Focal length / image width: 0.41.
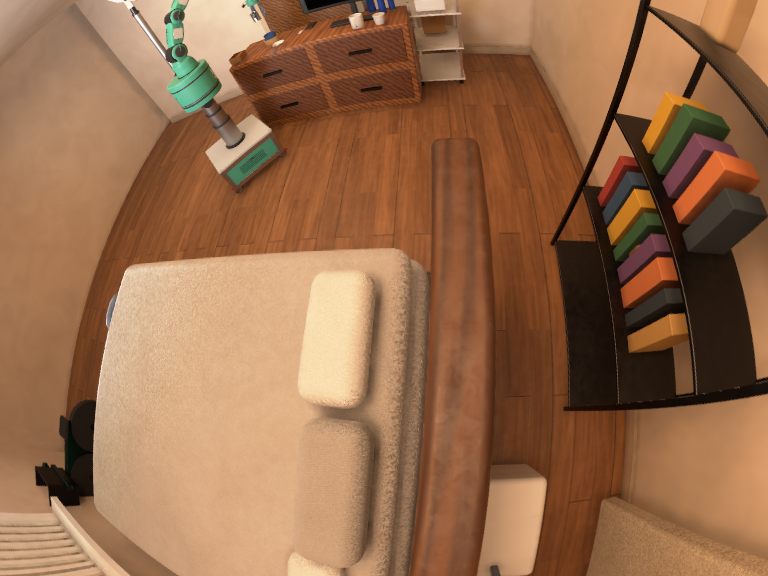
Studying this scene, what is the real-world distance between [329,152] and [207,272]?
1512 mm

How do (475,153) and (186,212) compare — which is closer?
(475,153)

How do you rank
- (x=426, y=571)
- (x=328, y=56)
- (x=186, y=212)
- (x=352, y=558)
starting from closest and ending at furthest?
(x=426, y=571) < (x=352, y=558) < (x=328, y=56) < (x=186, y=212)

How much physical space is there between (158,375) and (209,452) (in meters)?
0.468

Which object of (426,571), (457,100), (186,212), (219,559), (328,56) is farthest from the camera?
(186,212)

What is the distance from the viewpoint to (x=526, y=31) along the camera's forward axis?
86.75 inches

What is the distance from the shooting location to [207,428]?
3.282 ft

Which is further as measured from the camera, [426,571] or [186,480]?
[186,480]

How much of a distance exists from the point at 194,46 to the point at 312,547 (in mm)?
4529

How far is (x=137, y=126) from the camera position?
3.008 meters

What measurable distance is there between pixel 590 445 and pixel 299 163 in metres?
2.793

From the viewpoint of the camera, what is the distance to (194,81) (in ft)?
4.909

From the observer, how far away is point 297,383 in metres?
0.908

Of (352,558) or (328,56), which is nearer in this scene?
(352,558)

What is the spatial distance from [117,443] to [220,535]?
2.630 ft

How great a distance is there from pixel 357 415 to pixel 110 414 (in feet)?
4.731

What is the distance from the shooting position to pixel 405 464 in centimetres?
97.8

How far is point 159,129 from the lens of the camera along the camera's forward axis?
3423mm

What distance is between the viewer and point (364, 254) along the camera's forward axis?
1137 mm

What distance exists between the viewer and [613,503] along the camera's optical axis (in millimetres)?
905

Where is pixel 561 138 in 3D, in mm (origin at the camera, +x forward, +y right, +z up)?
(1945, 1375, 1158)

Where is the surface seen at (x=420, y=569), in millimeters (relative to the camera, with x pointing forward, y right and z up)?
(427, 71, -547)

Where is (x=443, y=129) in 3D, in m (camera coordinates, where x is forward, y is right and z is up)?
(2.179, 0.463, 1.235)
